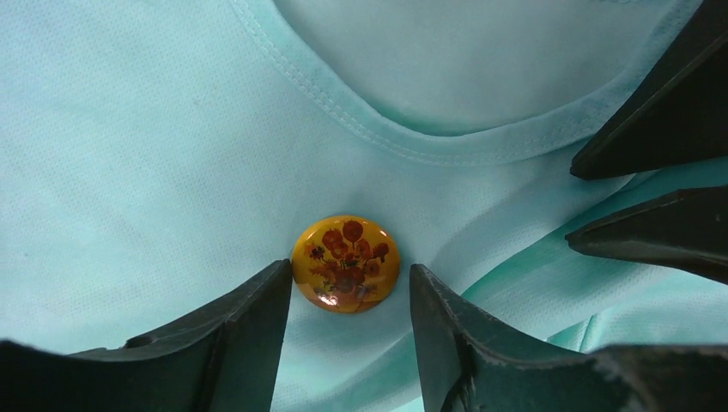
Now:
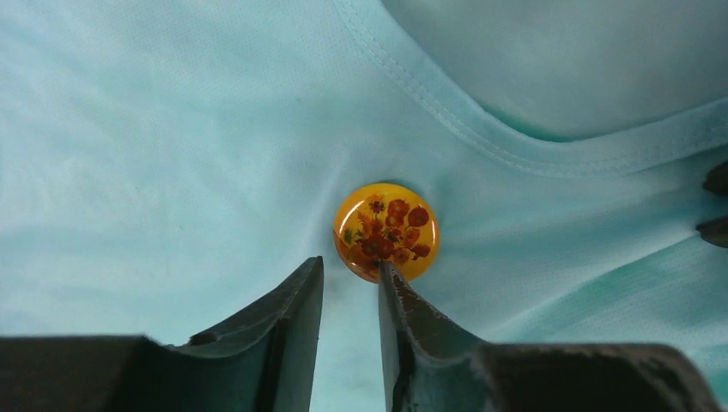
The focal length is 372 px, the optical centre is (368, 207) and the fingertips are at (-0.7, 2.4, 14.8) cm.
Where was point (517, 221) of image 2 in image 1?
[428, 214]
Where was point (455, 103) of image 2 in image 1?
[354, 109]
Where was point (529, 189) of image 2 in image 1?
[435, 181]
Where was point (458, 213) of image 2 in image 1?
[375, 211]
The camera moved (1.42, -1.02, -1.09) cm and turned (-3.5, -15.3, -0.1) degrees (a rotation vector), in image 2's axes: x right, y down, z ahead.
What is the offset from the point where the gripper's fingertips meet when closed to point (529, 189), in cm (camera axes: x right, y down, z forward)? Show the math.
Same point in image 1: (435, 181)
Lens distortion: small
With the camera's turn undone = (435, 181) rotated by (3.5, 15.3, 0.1) degrees = (546, 155)
Parallax in y = 155 − 189 = -34 px
Pixels from centre = 155 − 207 = -52 px
Depth = (focal length × move down − pixels from centre × move ahead) / parallax = (372 × (-1.02) − (-52) × (-1.09)) / (-34) = (-379.44 − 56.68) / (-34) = -436.12 / (-34) = 12.8 cm
Right of the camera = (x − centre x) × depth / focal length = (529 − 368) × 12.8 / 372 = 5.5 cm
Down from the camera = (y − centre y) × depth / focal length = (189 − 207) × 12.8 / 372 = -0.6 cm
Offset = (right, down, depth) − fingertips = (5.5, -0.6, 12.8) − (-0.7, 2.4, 14.8) = (6.2, -3.0, -2.0) cm
Is that point where the fingertips would close? no
